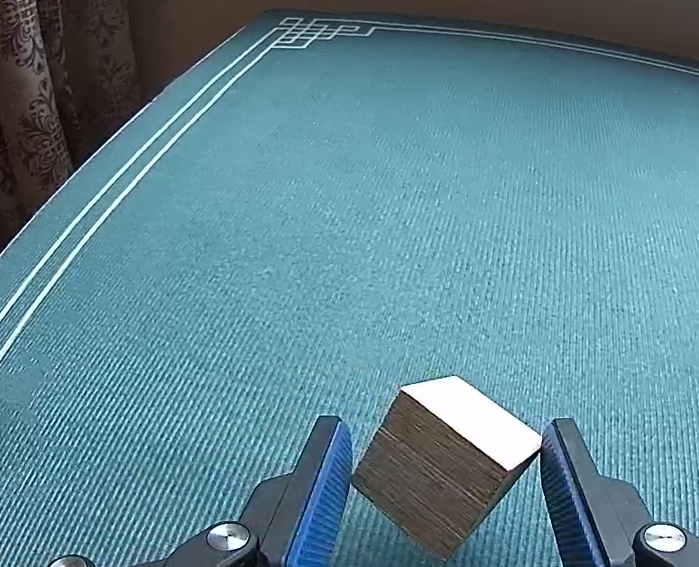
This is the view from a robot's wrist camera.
From the lens, the wooden block @ (446,470) is about 5 in away.
The spot at pixel (691,147) sits 11 in from the camera.
The distance between the lens and the spot at pixel (326,393) is 7 in.
The teal tablecloth @ (531,216) is at a depth of 9 in.
The Euclidean distance from the teal tablecloth @ (531,216) to the wooden block @ (446,470) measures 6 in.
The image puts the spot at pixel (620,260) at a depth of 8 in.
Relative to the camera, the spot at pixel (28,44) sits at a depth of 19 in.
Seen from the camera, of the spot at pixel (108,84) and the spot at pixel (546,411) the further one is the spot at pixel (108,84).
